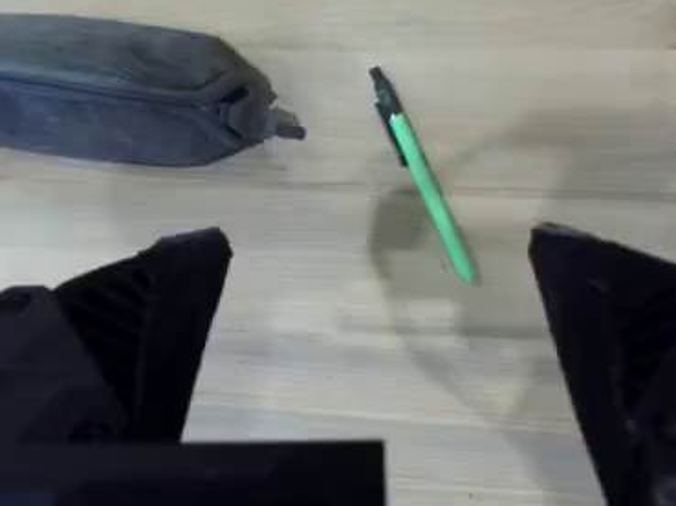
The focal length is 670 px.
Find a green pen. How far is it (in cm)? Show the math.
Location: (424, 193)
Opposite edges: (371, 71), (470, 284)
Apparent size = sqrt((470 - 371)**2 + (284 - 71)**2) = 235 px
Physical size ~ 14.6 cm
Distance = focal length * physical size / apparent size = 670 * 14.6 / 235 = 41.6 cm
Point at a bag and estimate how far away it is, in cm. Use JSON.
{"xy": [55, 87], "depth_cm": 36.8}
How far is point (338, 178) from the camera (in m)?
0.431
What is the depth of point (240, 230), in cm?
44.1
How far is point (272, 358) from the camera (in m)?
0.441
